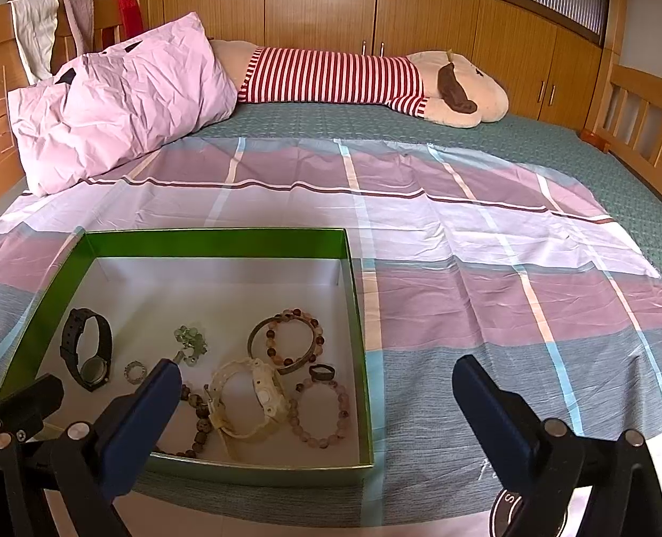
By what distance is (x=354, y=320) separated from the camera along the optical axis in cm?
23.7

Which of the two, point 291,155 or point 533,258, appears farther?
point 291,155

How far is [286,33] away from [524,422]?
1.233 meters

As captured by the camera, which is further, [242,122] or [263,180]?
[242,122]

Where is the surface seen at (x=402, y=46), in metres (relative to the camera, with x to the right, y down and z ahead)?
(0.263, -0.792, 0.961)

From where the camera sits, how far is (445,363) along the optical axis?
0.915ft

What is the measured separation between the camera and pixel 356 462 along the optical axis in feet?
0.686

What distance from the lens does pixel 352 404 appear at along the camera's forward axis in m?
0.243

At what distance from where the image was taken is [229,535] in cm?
16.2

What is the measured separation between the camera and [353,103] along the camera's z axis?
883 millimetres

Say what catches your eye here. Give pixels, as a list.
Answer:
- dark ring (322, 372)

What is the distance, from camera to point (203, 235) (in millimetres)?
288

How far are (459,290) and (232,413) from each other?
0.860 ft

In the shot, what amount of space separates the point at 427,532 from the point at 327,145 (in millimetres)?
625

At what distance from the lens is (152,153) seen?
0.587m

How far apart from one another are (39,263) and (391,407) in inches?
19.24

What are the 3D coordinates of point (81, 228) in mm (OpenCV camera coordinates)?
(-361, -58, 375)

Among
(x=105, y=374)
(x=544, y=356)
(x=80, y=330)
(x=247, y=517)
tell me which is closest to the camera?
(x=247, y=517)
